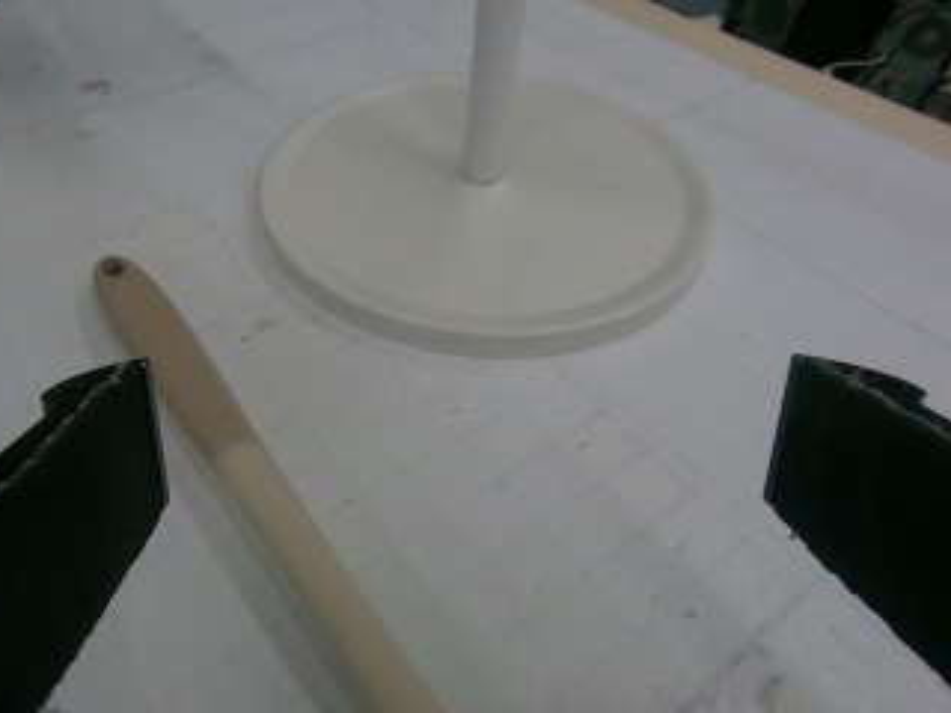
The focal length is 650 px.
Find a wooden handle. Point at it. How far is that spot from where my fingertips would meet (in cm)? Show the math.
Where the fingertips would meet: pixel (446, 393), depth ≈ 11.2 cm
Wooden handle: pixel (147, 322), depth ≈ 23.2 cm
Ahead = object depth − fingertip depth = 23.2 − 11.2 = 12.0 cm
Right of the fingertips ≈ -9.8 cm
Down from the fingertips ≈ -1.8 cm
Distance = √(ahead² + right² + down²) = √(12.0² + (-9.8)² + (-1.8)²) = 15.6 cm
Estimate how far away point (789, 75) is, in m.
0.396
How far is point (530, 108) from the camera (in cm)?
34.2
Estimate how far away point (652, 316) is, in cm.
25.0
